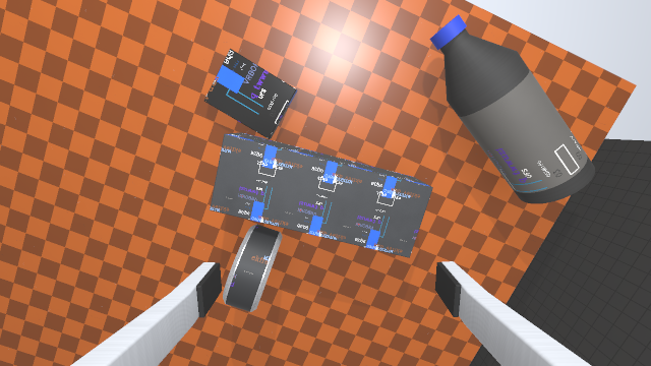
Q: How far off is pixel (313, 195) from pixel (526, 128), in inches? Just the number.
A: 7.9
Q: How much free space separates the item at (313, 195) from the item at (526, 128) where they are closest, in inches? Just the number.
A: 2.7
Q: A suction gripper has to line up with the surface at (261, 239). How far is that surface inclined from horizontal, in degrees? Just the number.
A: 68
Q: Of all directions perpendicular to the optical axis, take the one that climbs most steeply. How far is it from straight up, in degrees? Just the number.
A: 79
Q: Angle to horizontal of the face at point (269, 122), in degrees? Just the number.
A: 1
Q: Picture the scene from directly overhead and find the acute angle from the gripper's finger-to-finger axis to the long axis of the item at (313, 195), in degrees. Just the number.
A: 15
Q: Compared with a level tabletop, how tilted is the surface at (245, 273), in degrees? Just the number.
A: 18
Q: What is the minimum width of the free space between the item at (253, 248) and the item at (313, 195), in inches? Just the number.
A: 0.5
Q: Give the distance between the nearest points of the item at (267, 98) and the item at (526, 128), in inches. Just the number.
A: 5.4
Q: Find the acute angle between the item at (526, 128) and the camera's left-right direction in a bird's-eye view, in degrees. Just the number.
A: 49
